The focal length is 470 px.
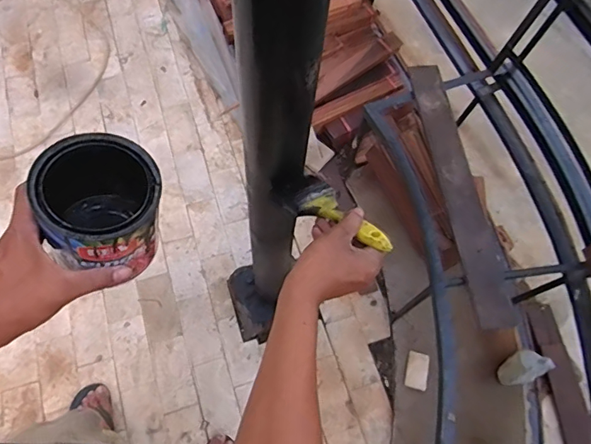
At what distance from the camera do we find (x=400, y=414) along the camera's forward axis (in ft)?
4.63

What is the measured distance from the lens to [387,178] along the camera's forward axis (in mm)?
1646

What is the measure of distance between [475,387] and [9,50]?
206.3 cm

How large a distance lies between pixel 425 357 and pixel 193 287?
2.485ft

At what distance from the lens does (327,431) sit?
1323 millimetres

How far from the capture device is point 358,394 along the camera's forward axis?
141.5 centimetres

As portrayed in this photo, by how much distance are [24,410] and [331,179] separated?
1.20 m

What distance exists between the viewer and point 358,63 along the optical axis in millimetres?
1750

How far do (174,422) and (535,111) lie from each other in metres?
1.40

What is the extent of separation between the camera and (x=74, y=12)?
6.334 feet

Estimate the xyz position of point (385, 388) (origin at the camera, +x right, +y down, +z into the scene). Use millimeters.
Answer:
(272, 504, 1422)

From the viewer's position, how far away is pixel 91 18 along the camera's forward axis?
1.92m

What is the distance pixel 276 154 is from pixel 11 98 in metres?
1.56

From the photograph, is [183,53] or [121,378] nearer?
[121,378]

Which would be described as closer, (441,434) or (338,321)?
(441,434)

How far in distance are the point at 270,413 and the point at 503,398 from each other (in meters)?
1.23

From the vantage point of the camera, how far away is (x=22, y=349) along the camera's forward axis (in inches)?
53.97

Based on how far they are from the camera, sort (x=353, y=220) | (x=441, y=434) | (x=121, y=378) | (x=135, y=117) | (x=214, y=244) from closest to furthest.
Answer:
(x=353, y=220), (x=441, y=434), (x=121, y=378), (x=214, y=244), (x=135, y=117)

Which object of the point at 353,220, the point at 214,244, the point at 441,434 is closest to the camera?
the point at 353,220

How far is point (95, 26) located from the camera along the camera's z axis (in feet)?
6.27

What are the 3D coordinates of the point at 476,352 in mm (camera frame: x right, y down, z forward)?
(555, 400, 1447)

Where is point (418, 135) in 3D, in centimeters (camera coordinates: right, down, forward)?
(45.0, -31.5, 171.8)

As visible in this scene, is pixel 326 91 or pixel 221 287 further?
pixel 326 91
